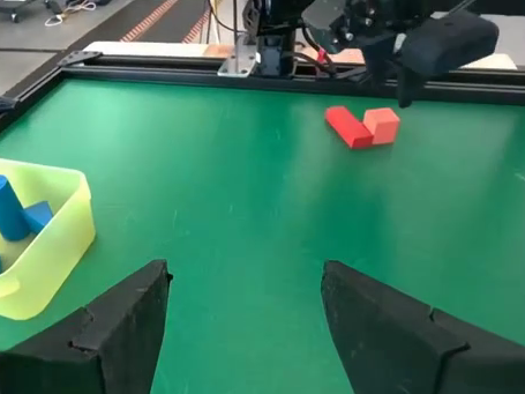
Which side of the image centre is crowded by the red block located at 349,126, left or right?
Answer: right
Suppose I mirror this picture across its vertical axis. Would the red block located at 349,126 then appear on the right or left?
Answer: left
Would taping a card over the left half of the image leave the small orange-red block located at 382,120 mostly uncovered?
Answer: yes
